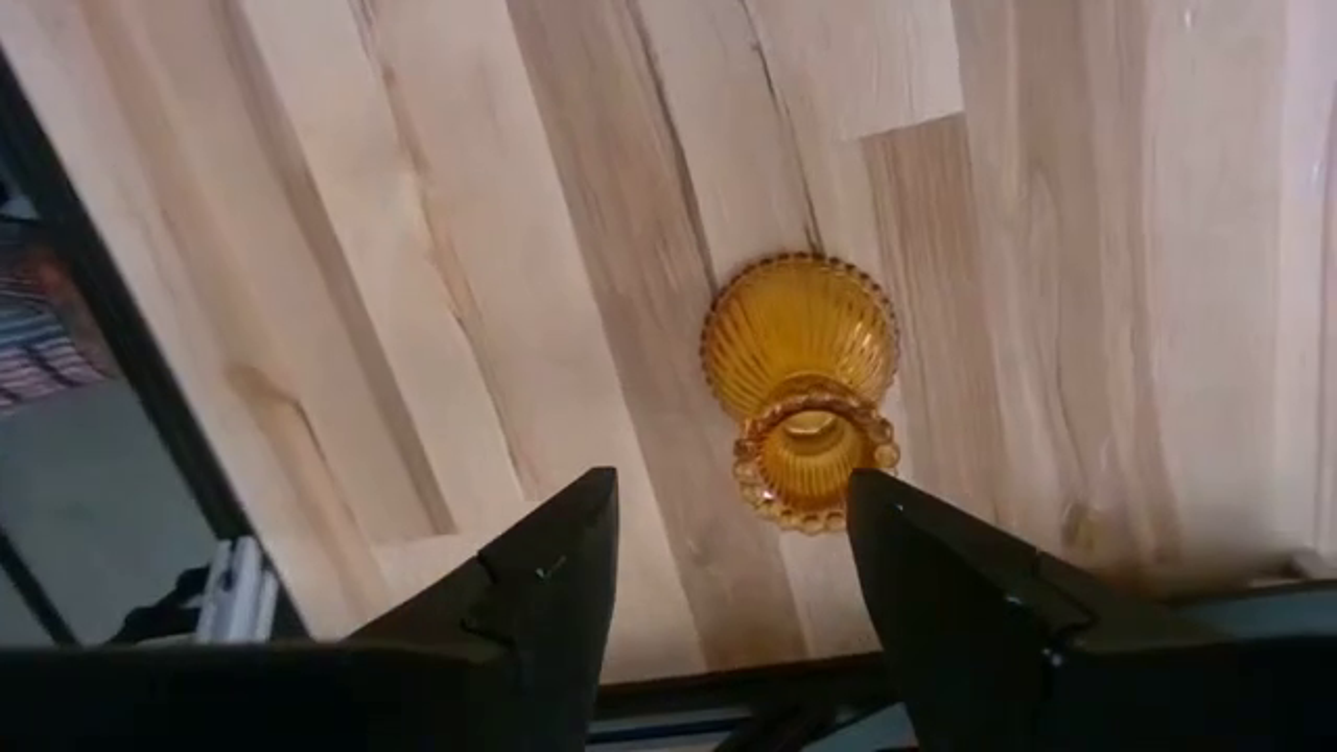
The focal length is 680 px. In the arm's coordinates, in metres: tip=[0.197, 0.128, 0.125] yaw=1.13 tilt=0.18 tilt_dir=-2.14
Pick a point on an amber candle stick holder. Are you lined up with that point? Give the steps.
Amber candle stick holder: pixel (801, 322)
Spot straight below the gripper: (780, 322)
Offset right in the picture ≈ 0.007 m
Offset up in the picture ≈ 0.000 m
Picture right, in the arm's axes = (cos(yaw), sin(yaw)) = (cos(1.13), sin(1.13)) = (0.427, 0.904)
Picture up, in the arm's axes = (-sin(yaw), cos(yaw)) = (-0.904, 0.427)
Move = offset right × picture right + offset up × picture up = 0.007 × (0.427, 0.904) + 0.000 × (-0.904, 0.427) = (0.003, 0.006) m
Target = tip + move = (0.197, 0.128) + (0.003, 0.006) = (0.200, 0.134) m
Distance to move = √(0.003² + 0.006²) = 0.007 m
Lined up (within 0.02 m)? 0.007 < 0.02, so yes
